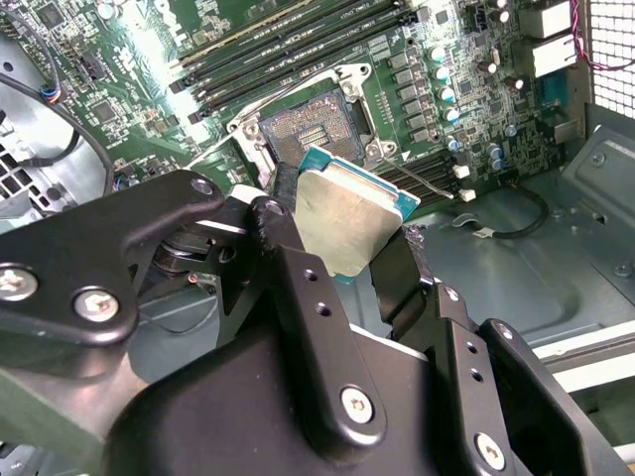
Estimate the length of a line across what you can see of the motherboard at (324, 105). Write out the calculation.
Real size: about 32.8 cm
Endpoints: (63, 105), (558, 105)
Size in the image = 558 - 63 = 495 px
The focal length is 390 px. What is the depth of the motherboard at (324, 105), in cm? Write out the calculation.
Depth = focal length * real size / size in the image = 390 * 32.8 / 495 = 25.8 cm
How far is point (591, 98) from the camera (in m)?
0.227
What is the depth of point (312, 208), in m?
0.146
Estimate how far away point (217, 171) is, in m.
0.284
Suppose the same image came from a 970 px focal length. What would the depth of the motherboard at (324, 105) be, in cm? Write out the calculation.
Depth = focal length * real size / size in the image = 970 * 32.8 / 495 = 64.3 cm
